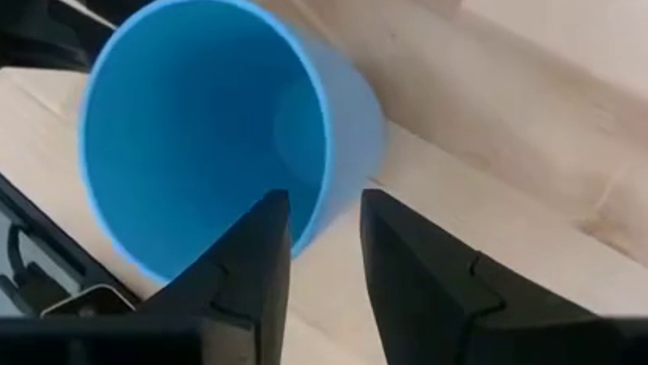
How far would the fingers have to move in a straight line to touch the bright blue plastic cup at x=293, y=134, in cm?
The gap is 11.1cm.
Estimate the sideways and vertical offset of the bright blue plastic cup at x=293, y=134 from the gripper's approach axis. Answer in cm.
Move 0.7cm left and 2.6cm down.
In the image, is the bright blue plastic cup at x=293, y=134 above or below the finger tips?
The bright blue plastic cup at x=293, y=134 appears above the finger tips in the image.
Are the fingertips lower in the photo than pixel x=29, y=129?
Yes.
